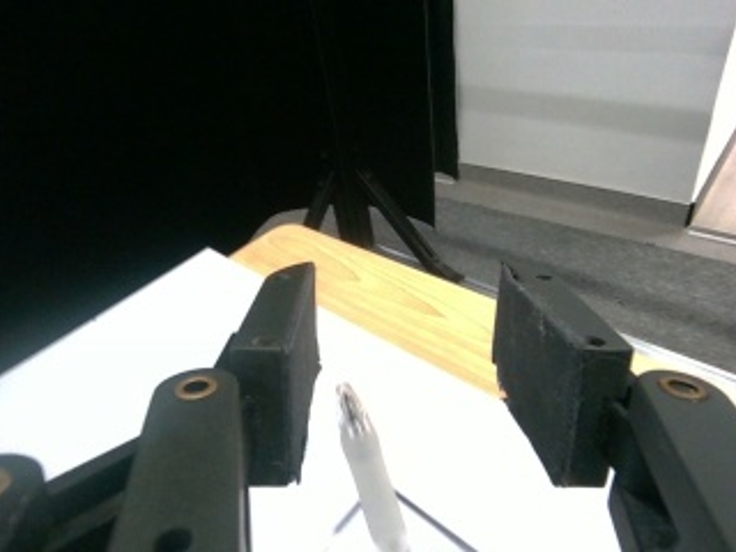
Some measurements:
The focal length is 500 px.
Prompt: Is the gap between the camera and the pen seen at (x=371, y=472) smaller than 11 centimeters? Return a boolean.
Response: false

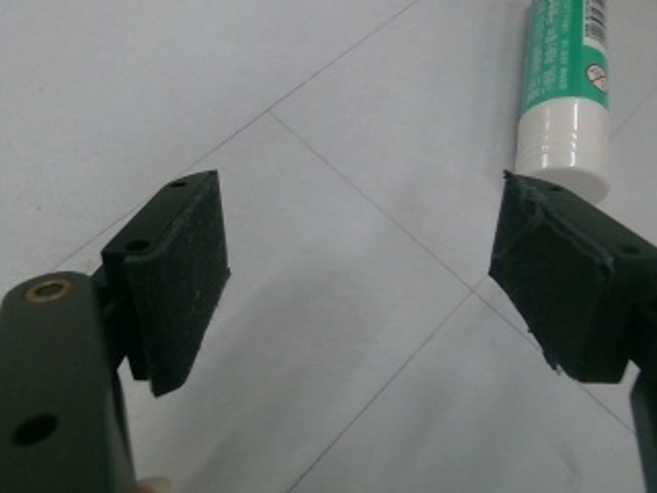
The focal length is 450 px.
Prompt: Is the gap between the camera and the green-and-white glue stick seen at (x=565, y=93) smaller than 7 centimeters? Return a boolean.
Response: false

